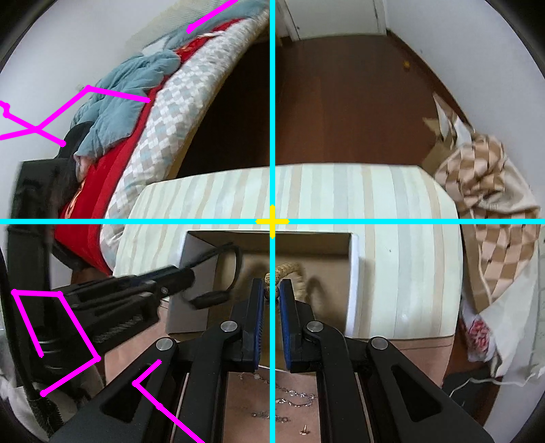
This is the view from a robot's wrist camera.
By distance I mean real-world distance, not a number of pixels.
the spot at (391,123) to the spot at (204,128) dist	42 inches
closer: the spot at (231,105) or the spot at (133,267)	the spot at (133,267)
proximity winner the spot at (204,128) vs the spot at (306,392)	the spot at (306,392)
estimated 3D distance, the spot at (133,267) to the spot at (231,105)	48 inches
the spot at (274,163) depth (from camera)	35 inches
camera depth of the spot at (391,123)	30 inches
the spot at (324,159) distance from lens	32 inches
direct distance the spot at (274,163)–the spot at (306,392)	33 inches
